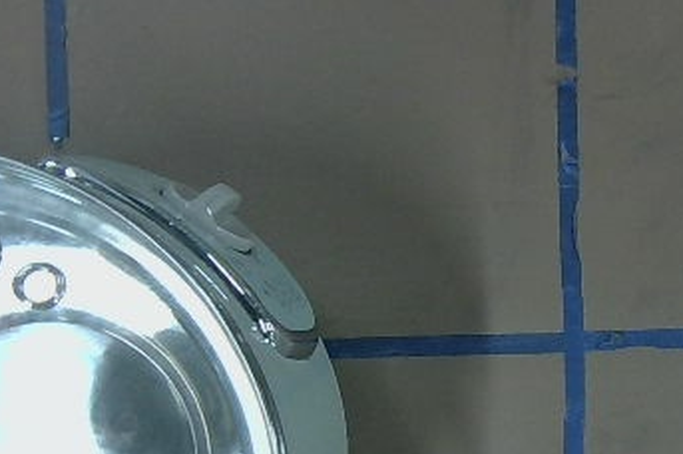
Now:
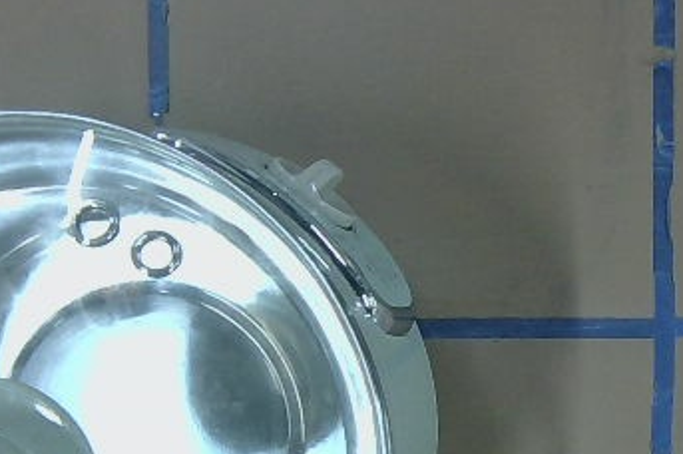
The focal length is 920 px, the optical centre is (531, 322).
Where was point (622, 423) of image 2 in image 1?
[534, 437]
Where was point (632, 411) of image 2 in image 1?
[544, 425]
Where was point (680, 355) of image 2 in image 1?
[589, 369]
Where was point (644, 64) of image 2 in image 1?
[547, 83]
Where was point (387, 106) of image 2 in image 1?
[291, 127]
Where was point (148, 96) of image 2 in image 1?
[47, 122]
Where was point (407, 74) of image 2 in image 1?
[311, 95]
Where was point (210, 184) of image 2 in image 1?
[96, 213]
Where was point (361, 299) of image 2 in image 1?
[257, 324]
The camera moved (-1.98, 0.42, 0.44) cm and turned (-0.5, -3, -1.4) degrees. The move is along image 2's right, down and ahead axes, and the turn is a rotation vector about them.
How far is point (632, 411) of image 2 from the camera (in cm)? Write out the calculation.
Same point in image 1: (544, 425)
Lens distortion: small
Without the rotation = (544, 425) rotated by (0.5, 3, 1.4) degrees = (590, 418)
Shift in x = 590 - 632 = -42 px
Pixels from centre = 590 - 531 = 59 px
Depth = (focal length · move right - pixels from centre · move ahead) / shift = (920 · (-1.98) - 59 · 0.44) / (-42) = (-1821.6 - 25.96) / (-42) = -1847.56 / (-42) = 44.0 cm
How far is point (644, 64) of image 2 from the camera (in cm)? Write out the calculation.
Same point in image 1: (547, 83)
Lens distortion: small
Without the rotation = (547, 83) rotated by (0.5, 3, 1.4) degrees = (601, 75)
Shift in x = 601 - 644 = -43 px
Pixels from centre = 601 - 531 = 70 px
Depth = (focal length · move right - pixels from centre · move ahead) / shift = (920 · (-1.98) - 70 · 0.44) / (-43) = (-1821.6 - 30.8) / (-43) = -1852.4 / (-43) = 43.1 cm
